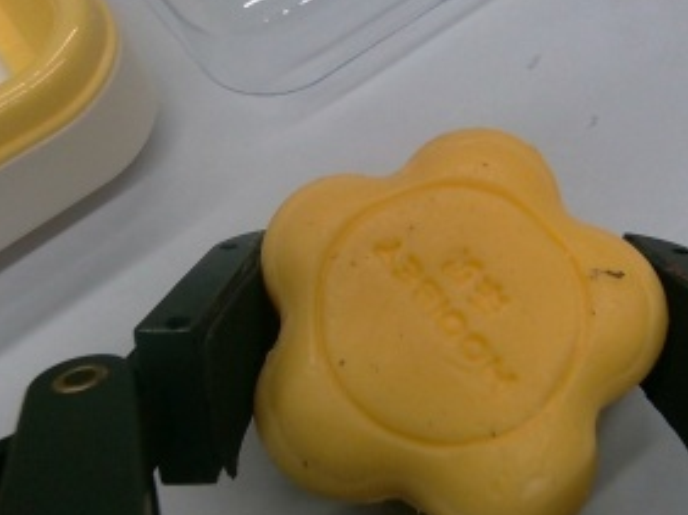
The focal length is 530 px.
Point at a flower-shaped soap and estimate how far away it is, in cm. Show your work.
Position in the image: (472, 308)
Endpoints: (282, 319), (662, 338)
Apparent size = √((662 − 282)² + (338 − 319)²) = 380 px
Actual size ≈ 5.0 cm
Depth = focal length × actual size / apparent size = 530 × 5.0 / 380 = 7.0 cm
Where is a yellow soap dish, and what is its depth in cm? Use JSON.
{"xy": [15, 101], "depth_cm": 9.1}
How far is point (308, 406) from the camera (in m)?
0.061
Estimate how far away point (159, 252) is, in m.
0.117
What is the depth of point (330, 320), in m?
0.065
